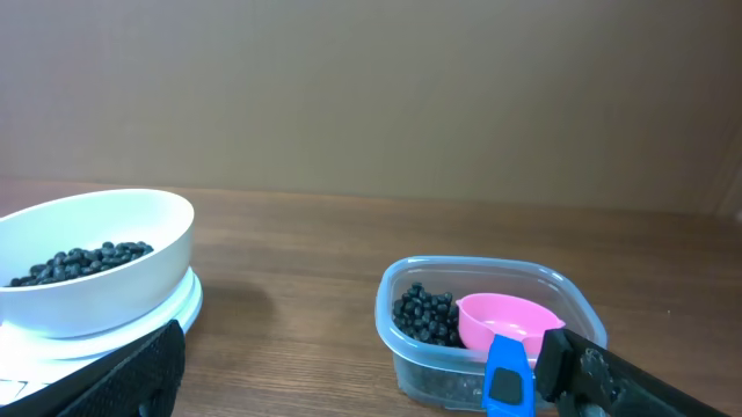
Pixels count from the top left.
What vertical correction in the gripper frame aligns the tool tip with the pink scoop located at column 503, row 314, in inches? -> Move 5.6 inches down.
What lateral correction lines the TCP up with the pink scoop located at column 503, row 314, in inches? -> I'd say 4.5 inches right.
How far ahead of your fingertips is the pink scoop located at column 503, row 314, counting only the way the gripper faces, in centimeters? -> I'd say 17.9 centimeters.
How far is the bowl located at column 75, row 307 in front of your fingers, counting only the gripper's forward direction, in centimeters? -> Approximately 13.2 centimeters.
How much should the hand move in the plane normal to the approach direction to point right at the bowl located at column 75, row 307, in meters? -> Move the gripper 0.202 meters left and 0.099 meters down.
